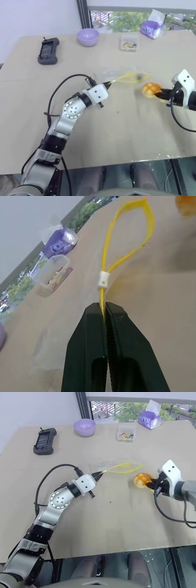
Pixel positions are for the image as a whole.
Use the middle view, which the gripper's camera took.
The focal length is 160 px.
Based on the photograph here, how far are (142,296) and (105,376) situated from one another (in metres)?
0.14

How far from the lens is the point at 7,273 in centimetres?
61.5

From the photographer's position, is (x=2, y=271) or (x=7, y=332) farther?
(x=2, y=271)

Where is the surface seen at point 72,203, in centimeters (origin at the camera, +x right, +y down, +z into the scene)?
(-11.7, -42.6, 74.3)

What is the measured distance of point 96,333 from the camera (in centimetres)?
6.7

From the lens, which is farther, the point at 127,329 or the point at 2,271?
the point at 2,271

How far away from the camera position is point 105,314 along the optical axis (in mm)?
89

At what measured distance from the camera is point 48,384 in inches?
6.88

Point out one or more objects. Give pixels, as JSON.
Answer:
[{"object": "yellow strip", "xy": [127, 232]}]

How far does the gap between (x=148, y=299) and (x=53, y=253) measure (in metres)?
0.41

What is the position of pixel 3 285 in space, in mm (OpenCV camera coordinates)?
(-374, -35, 611)

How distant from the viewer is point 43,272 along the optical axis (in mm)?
441

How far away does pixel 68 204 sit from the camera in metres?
0.73

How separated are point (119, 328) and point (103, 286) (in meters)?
0.04

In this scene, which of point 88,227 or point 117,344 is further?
point 88,227

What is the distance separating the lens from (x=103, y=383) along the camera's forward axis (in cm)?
6.3

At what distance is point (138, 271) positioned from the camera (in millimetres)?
224

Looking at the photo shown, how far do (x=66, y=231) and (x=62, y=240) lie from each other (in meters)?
0.03
